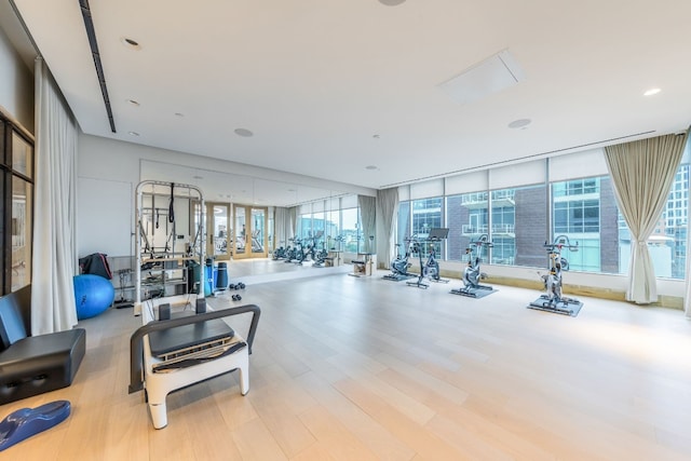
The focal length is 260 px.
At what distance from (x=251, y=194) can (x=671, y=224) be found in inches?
339

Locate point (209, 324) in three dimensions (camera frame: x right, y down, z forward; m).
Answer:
(-1.22, 0.85, 2.31)

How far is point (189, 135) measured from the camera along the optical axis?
4.33 meters

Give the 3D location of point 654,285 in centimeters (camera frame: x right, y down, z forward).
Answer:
(539, 96, 447)

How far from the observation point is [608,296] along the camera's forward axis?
16.3 feet

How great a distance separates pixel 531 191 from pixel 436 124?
3.83 meters

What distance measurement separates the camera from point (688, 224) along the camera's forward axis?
402cm

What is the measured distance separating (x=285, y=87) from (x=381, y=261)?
7211 mm

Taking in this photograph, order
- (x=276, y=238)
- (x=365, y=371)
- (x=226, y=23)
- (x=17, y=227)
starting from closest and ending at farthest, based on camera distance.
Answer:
(x=226, y=23), (x=365, y=371), (x=17, y=227), (x=276, y=238)

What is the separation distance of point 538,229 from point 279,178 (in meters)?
6.43

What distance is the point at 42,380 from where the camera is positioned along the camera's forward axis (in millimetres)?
2037

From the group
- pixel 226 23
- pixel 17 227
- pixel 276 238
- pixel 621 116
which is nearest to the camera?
pixel 226 23

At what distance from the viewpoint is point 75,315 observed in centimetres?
330

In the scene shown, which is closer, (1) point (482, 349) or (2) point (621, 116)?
(1) point (482, 349)

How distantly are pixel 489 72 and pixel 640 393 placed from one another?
3.10 meters

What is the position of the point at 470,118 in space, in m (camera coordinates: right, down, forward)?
(1.75, -1.57, 3.60)

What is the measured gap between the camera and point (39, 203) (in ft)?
9.13

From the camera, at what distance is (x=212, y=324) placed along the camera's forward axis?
7.58ft

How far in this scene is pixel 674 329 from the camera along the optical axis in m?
3.42

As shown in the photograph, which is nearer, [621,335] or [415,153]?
[621,335]

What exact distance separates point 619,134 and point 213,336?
21.0 ft

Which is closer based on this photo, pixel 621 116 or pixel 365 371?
pixel 365 371

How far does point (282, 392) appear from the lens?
6.84ft
